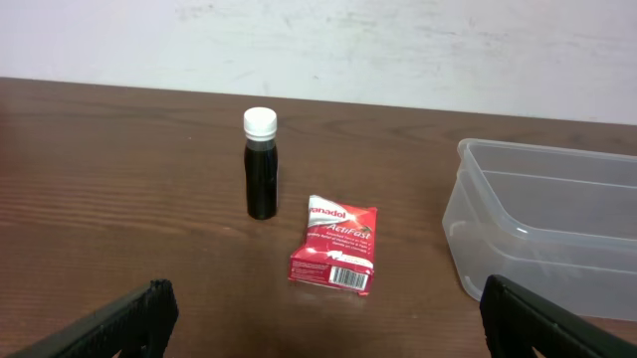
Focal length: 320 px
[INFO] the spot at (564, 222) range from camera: 0.37 metres
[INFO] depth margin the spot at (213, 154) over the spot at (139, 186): 0.06 metres
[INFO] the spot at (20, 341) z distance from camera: 0.22 metres
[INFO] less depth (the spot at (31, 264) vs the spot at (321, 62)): the spot at (31, 264)
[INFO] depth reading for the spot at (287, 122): 0.51 metres
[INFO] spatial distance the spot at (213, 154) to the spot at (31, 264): 0.21 metres
